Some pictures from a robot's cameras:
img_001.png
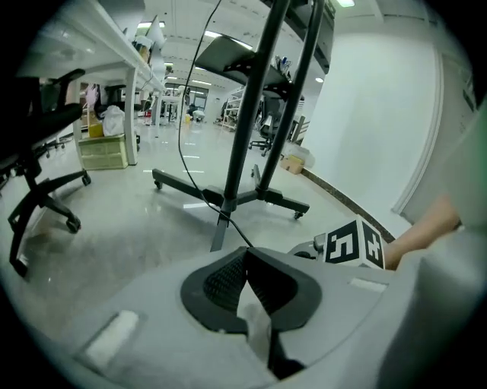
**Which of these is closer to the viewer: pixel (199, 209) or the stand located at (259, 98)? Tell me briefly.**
The stand located at (259, 98), I think.

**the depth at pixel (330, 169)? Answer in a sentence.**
It's roughly 118.5 cm from the lens.

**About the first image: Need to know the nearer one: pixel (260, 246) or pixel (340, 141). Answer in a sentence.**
It looks like pixel (260, 246) is nearer.

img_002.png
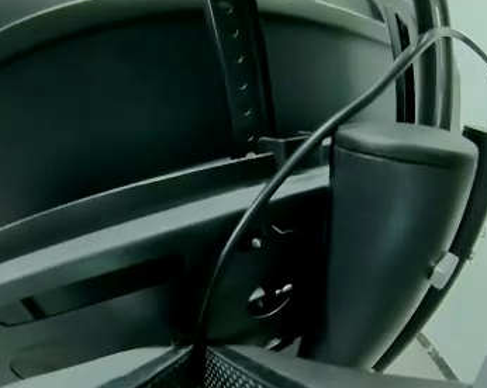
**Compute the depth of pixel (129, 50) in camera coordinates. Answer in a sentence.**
The camera is 10.6 cm from pixel (129, 50).

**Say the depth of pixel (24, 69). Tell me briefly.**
7.9 cm, roughly.

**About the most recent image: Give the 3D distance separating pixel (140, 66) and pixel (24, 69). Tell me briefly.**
Just about 7.1 cm.

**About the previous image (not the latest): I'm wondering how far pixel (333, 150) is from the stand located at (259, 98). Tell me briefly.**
approx 136.2 cm

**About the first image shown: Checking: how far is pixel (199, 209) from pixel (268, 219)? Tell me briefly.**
Somewhere around 35.0 cm.

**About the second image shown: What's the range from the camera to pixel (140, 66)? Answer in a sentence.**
It's about 11.1 cm away.

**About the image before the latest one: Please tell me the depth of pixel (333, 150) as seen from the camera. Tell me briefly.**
About 112.5 cm.

